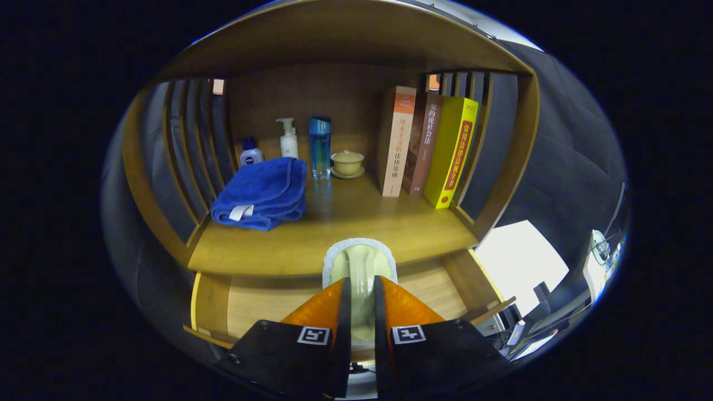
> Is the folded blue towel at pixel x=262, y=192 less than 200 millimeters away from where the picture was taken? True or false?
false
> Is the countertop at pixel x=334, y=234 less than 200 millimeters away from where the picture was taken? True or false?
false
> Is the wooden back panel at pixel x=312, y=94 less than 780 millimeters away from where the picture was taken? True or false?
true
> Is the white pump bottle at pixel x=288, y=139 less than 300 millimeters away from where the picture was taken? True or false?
false
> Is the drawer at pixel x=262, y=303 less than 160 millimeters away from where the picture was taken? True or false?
false
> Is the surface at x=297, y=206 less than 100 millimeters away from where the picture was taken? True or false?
false
